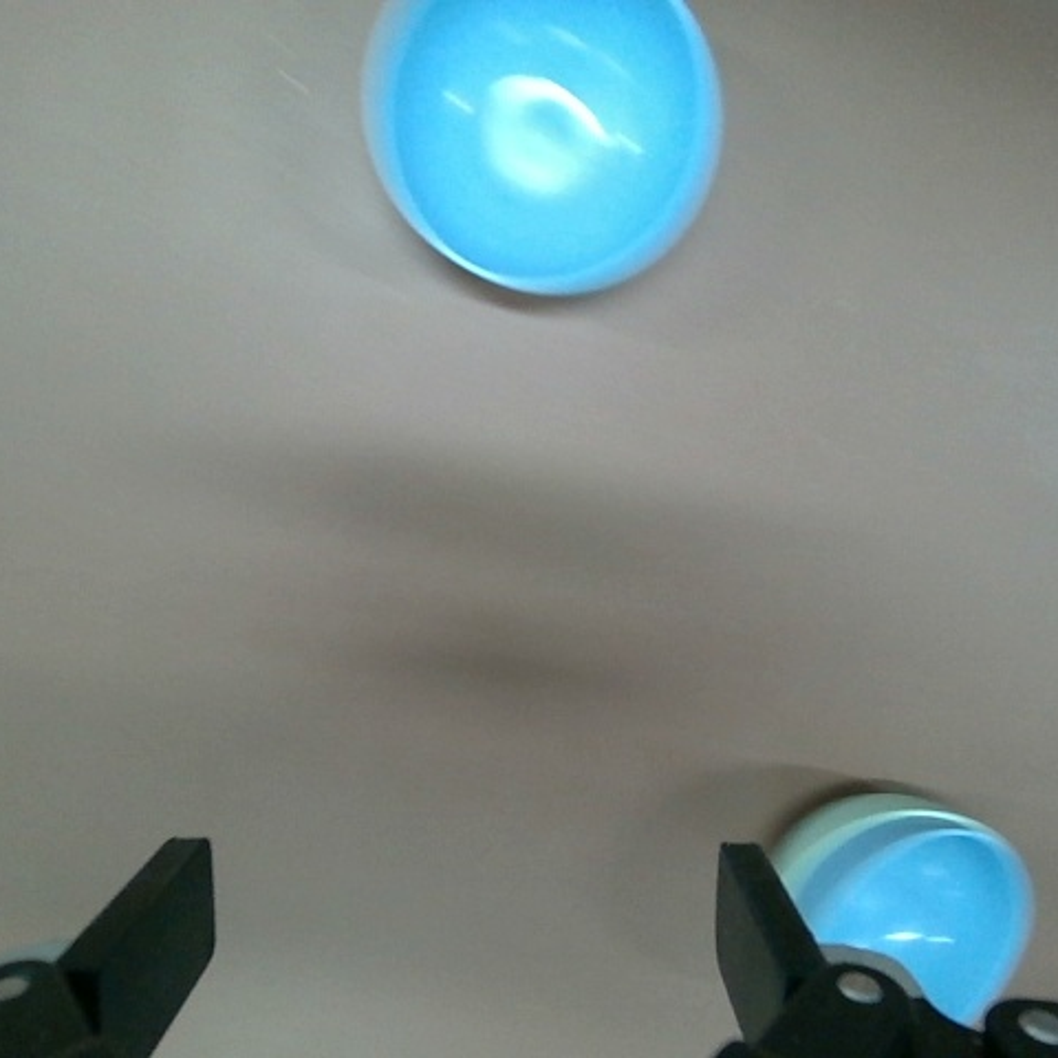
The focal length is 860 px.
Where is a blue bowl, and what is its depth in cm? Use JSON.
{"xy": [904, 880], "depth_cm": 46.0}
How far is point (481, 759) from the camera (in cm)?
45.6
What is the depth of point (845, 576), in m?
0.45
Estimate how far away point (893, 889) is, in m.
0.46
